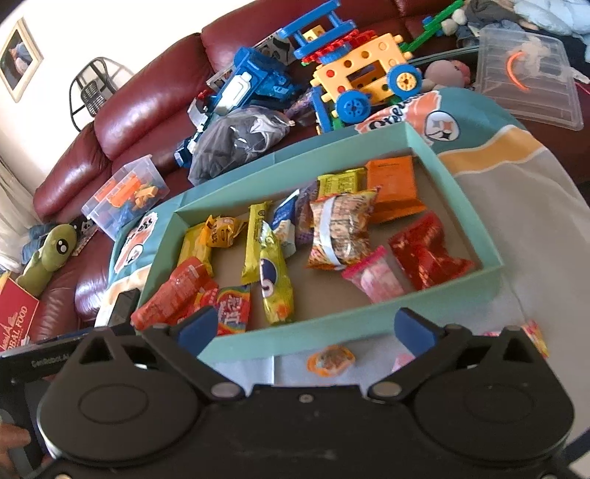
In this picture, how far from the camera is the spot at (460, 74)?
0.514 m

What's the straight distance from the orange wrapped candy located at (330, 359) over to the spot at (192, 31)?
1.319 m

Is the spot at (144, 289) nearer the camera than the orange wrapped candy located at (330, 359), or is it the reverse?
The orange wrapped candy located at (330, 359)

is the camera less than 0.93 m away from the spot at (332, 102)
Yes

please estimate depth for the spot at (192, 31)
0.857 m

For this image, determine the depth of the spot at (241, 164).
0.633 m

the depth at the spot at (246, 98)?
0.680 m

what is distance of the spot at (482, 317) to the camera
0.190 m

